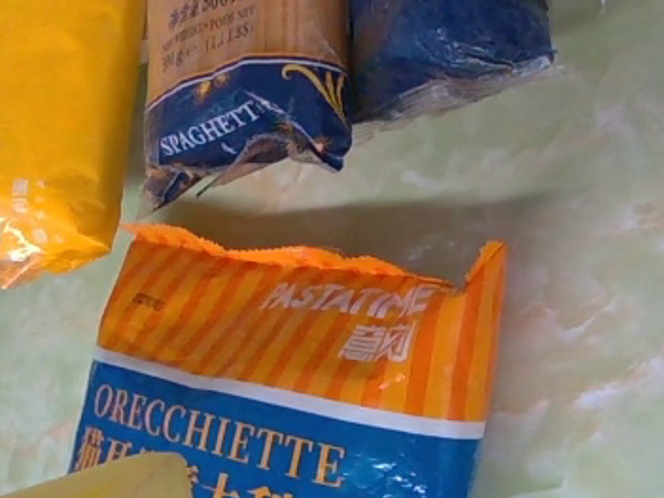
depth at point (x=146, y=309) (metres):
0.299
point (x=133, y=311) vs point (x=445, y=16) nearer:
point (x=445, y=16)
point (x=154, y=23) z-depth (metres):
0.253
